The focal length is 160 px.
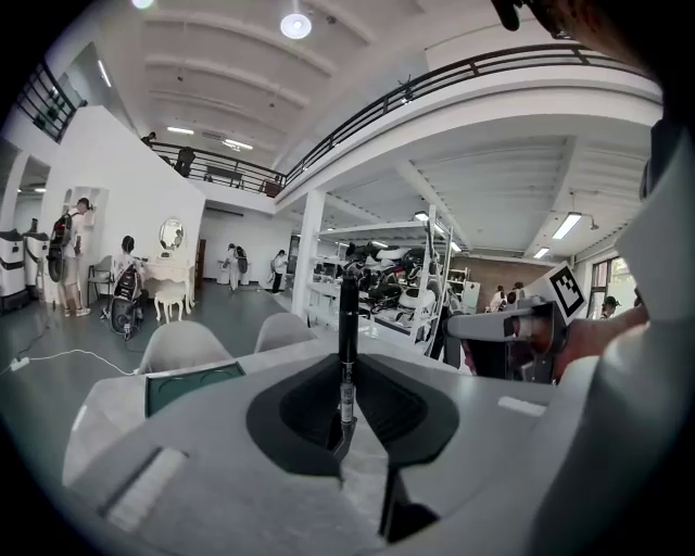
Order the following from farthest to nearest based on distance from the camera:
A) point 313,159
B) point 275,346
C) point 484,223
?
point 313,159
point 484,223
point 275,346

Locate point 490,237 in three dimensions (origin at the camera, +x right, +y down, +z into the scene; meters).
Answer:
(4.279, -1.131, 3.939)

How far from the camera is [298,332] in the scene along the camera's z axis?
0.943 meters

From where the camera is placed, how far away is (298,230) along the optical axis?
630.3cm

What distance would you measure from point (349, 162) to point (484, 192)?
2.309 m

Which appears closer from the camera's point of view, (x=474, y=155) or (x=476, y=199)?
(x=474, y=155)

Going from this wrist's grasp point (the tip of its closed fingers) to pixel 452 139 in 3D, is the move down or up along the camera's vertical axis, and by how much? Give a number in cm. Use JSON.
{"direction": "up", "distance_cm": 134.1}

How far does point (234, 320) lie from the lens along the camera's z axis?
2522 millimetres

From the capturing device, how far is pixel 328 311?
9.548 feet

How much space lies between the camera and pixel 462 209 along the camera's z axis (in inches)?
114.83

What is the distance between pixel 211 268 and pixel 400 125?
19.812ft

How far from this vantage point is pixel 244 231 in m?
4.994

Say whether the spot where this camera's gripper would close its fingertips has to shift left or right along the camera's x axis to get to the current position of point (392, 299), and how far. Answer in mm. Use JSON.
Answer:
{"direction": "right", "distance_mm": 468}

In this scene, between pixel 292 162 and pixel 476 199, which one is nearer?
pixel 476 199

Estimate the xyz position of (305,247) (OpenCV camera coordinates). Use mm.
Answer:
(-733, -491, 2803)

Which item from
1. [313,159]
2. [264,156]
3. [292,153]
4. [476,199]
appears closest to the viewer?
[476,199]

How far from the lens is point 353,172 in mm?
2047

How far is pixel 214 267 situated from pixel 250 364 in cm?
568.6

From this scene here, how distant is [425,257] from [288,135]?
24.169 ft

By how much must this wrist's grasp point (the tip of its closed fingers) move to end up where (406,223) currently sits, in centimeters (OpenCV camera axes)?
(54.4, -53.8, 133.3)

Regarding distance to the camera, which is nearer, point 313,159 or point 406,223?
point 406,223

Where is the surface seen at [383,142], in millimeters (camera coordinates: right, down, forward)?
(417, -1520, 1560)

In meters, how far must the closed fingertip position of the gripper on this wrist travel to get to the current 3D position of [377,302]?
1.609

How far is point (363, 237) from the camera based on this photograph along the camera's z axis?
2462 mm

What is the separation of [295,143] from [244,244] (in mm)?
3992

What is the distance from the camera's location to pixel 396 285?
5.987 ft

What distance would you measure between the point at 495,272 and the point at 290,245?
7.747 metres
